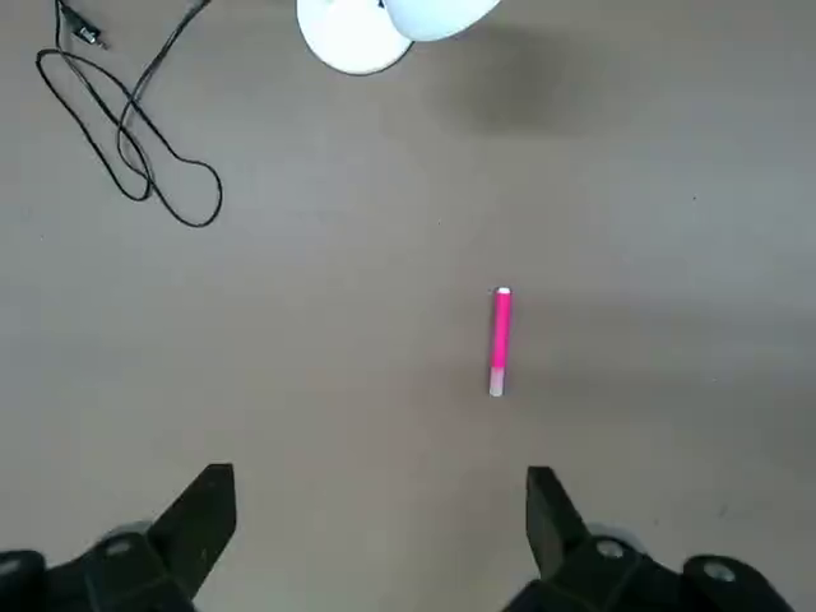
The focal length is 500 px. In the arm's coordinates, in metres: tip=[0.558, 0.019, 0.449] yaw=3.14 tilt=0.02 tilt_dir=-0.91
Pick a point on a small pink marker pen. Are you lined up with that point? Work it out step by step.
Small pink marker pen: pixel (502, 293)
Where the gripper would land: (414, 314)
Offset right in the image ≈ 0.104 m
Offset up in the image ≈ 0.026 m
Image right, in the arm's axes = (cos(yaw), sin(yaw)) = (cos(3.14), sin(3.14)) = (-1.000, 0.002)
Image up, in the arm's axes = (-sin(yaw), cos(yaw)) = (-0.002, -1.000)
Move = offset right × image right + offset up × image up = 0.104 × (-1.000, 0.002) + 0.026 × (-0.002, -1.000) = (-0.104, -0.026) m
Goal = tip + move = (0.558, 0.019) + (-0.104, -0.026) = (0.454, -0.007) m
Length of the move = √((-0.104)² + (-0.026)²) = 0.107 m
Lined up (within 0.02 m)? 0.107 ≥ 0.02, so no
